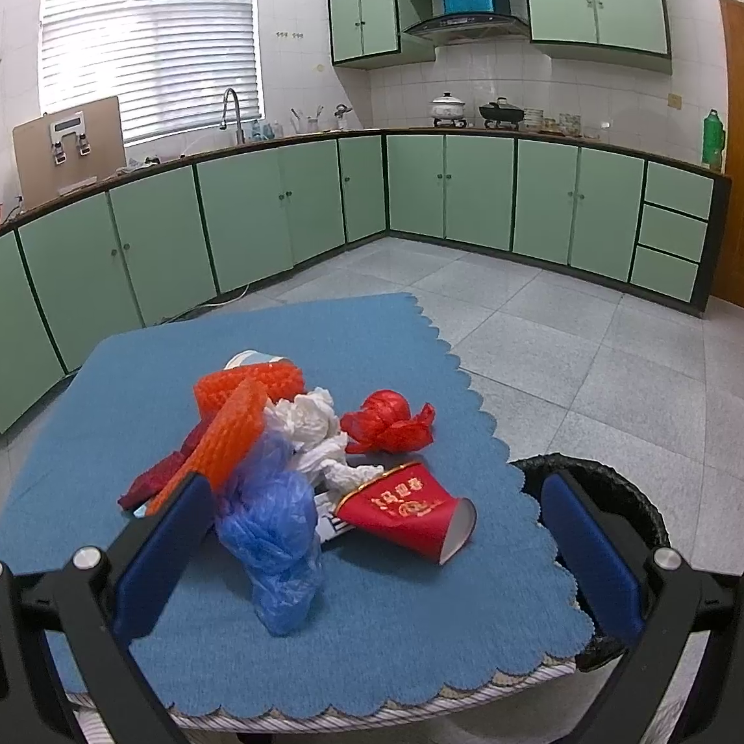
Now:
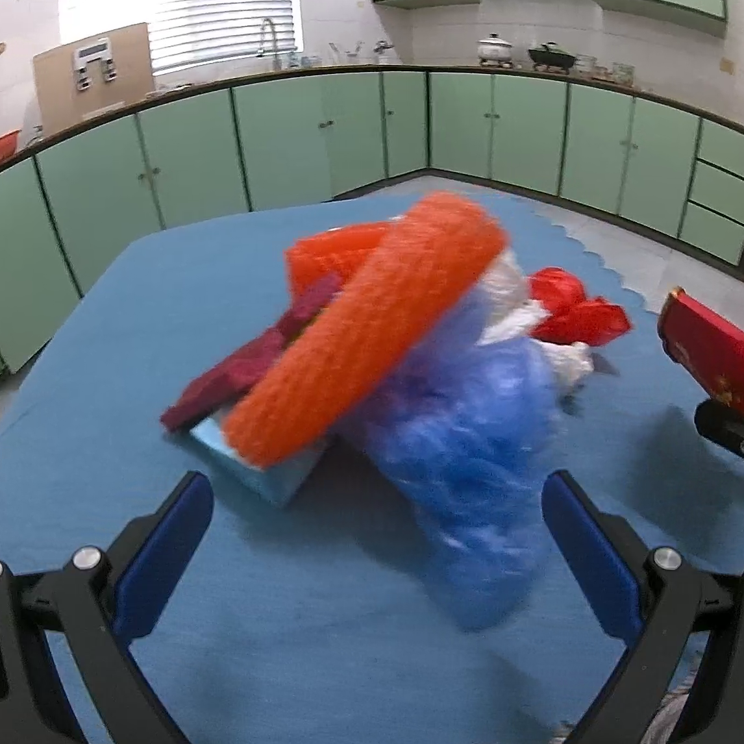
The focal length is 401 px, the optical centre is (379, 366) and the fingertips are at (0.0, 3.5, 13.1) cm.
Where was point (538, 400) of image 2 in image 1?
[293, 510]
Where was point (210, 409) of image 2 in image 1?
[143, 500]
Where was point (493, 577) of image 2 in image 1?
[278, 605]
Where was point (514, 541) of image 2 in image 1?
[290, 586]
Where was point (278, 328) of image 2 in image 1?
[181, 451]
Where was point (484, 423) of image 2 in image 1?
[263, 521]
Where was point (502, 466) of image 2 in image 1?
[274, 544]
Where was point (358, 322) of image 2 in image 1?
[201, 463]
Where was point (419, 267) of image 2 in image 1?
[233, 429]
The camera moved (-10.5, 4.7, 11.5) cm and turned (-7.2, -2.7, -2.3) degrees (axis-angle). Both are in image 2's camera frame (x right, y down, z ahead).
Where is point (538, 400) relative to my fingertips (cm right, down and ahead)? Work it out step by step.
In image 1: (293, 510)
Lens distortion: too large to triangulate
Estimated depth ~ 13.8 cm
Right of the camera ~ 5.8 cm
Down from the camera ~ 1.3 cm
From the fingertips = (right, down, depth) - fingertips = (5.8, 1.3, 13.8) - (0.0, 3.5, 13.1) = (5.8, -2.2, 0.7) cm
Between the fingers? no
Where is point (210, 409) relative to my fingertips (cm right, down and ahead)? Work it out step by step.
In image 1: (143, 500)
Lens distortion: too large to triangulate
Estimated depth ~ 19.9 cm
Right of the camera ~ -9.0 cm
Down from the camera ~ 2.3 cm
From the fingertips = (right, down, depth) - fingertips = (-9.0, 2.3, 19.9) - (0.0, 3.5, 13.1) = (-9.0, -1.2, 6.8) cm
Between the fingers? no
